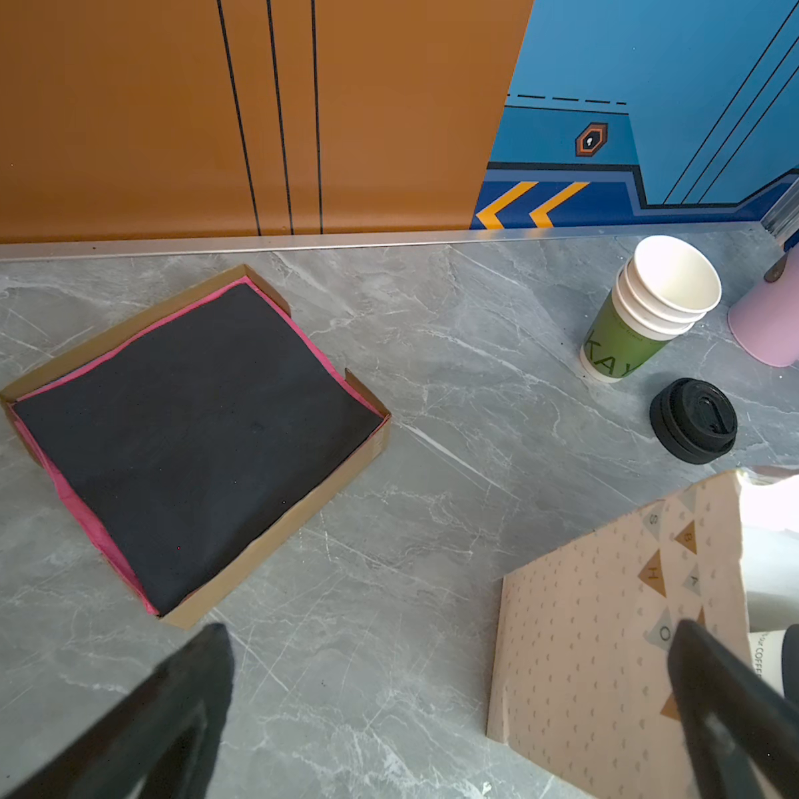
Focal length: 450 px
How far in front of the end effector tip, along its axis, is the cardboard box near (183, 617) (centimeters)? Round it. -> Around 14 centimeters forward.
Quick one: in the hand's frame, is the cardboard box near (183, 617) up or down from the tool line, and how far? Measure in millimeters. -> You'd move 176 millimeters down.
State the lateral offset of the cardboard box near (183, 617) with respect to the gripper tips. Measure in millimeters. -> 184 millimeters left, roughly.
